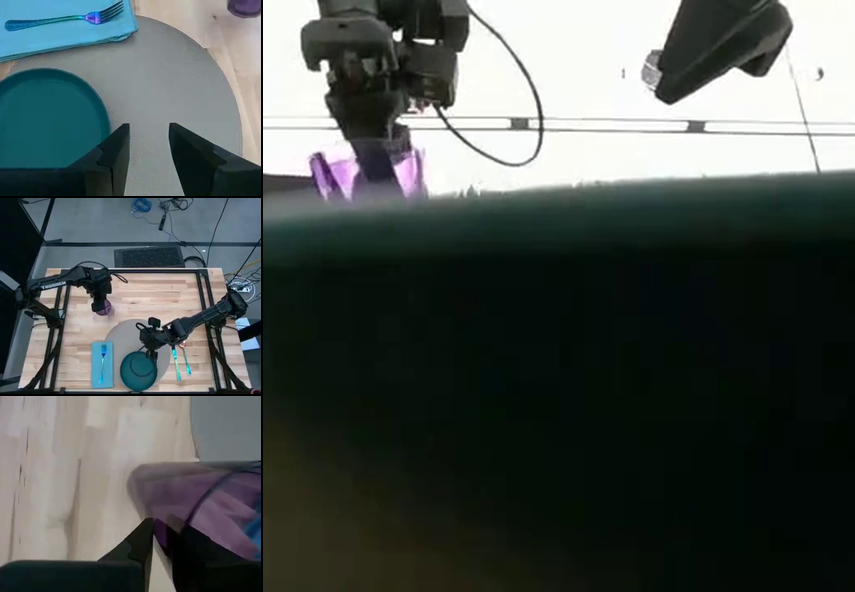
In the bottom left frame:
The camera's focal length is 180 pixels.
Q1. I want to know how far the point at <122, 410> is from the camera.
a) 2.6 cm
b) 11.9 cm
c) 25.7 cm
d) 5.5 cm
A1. c)

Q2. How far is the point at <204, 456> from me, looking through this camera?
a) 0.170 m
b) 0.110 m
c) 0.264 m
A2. c)

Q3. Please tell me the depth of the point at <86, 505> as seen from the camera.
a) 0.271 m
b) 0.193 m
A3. a)

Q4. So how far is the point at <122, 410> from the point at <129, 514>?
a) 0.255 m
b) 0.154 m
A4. b)

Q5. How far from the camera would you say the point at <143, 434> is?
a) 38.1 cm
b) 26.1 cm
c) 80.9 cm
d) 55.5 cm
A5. b)

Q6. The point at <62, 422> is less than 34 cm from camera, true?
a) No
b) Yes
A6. b)

